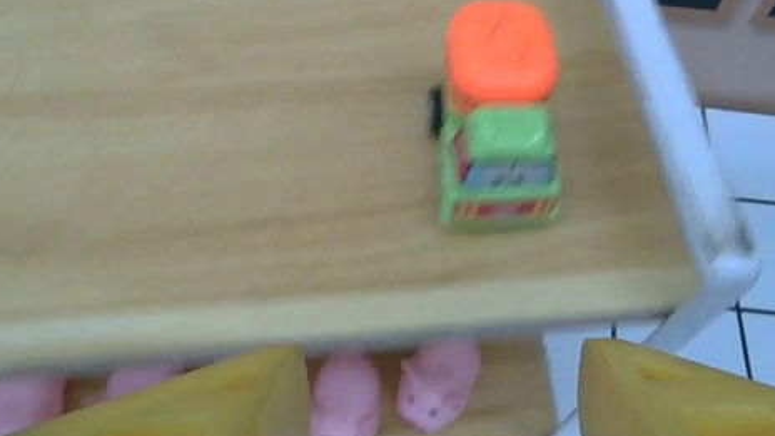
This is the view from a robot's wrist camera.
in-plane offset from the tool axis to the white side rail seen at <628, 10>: 5.3 cm right and 2.2 cm up.
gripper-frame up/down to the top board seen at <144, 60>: 0.5 cm up.
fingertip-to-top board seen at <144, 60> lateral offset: 8.6 cm left.
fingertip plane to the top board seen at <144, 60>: 11.4 cm.
